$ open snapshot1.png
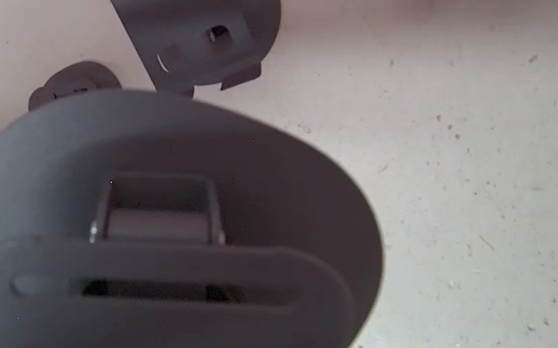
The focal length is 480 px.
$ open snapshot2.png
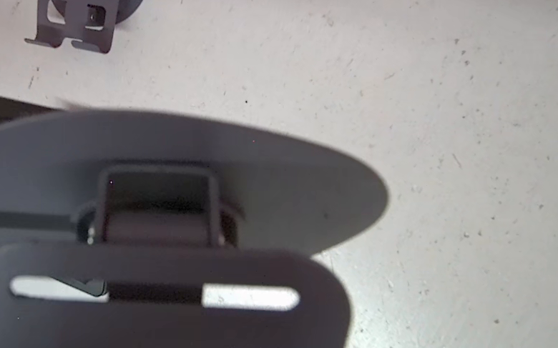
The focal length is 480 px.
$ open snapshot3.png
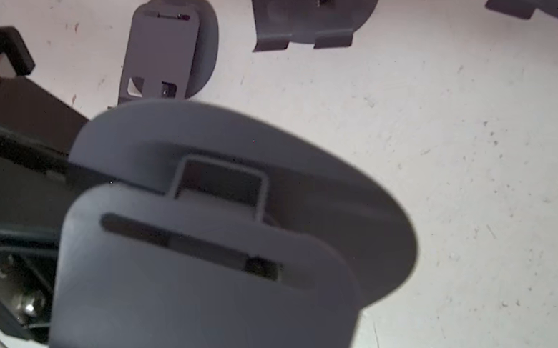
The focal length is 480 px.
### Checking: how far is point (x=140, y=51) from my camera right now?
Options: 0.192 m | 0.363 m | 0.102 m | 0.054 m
0.363 m

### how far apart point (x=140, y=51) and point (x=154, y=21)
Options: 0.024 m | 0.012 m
0.024 m

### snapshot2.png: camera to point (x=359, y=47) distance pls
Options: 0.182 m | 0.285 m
0.285 m

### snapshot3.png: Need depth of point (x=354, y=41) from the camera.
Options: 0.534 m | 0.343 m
0.343 m

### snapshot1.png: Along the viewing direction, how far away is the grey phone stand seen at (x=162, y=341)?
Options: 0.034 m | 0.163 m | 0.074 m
0.074 m

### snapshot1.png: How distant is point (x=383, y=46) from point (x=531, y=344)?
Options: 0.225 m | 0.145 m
0.145 m

